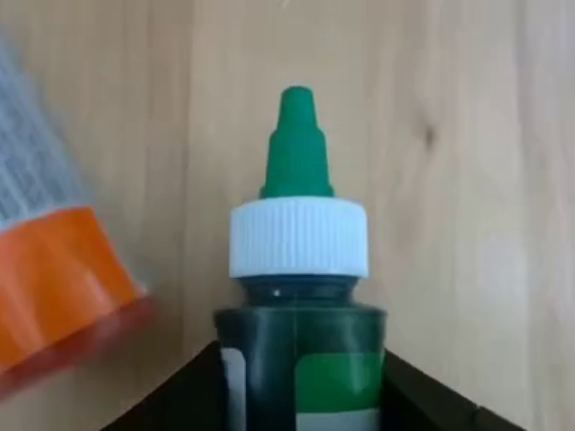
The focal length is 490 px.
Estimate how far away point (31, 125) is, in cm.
8.2
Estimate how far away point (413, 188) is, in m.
0.13
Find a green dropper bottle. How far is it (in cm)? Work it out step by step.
Position in the image: (299, 339)
Opposite edges: (216, 316), (384, 316)
Size in pixels = 384 - 216 = 168 px
Real size ≈ 3.0 cm
Depth = focal length · real size / size in pixels = 490 · 3.0 / 168 = 8.8 cm
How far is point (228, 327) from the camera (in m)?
0.09
